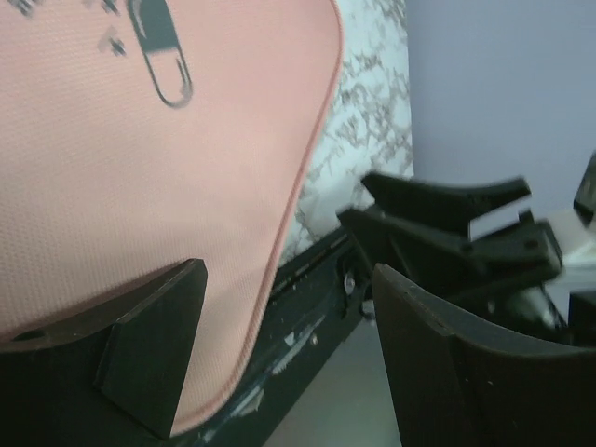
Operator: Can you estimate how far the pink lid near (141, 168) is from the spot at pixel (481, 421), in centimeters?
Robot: 11.9 cm
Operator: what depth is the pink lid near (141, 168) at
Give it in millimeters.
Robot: 124 mm
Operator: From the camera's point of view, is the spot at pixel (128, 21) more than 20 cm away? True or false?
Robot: false
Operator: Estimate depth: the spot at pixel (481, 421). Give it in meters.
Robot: 0.065 m
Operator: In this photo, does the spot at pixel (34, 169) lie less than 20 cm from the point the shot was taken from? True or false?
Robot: true
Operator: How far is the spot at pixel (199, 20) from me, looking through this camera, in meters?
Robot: 0.140 m
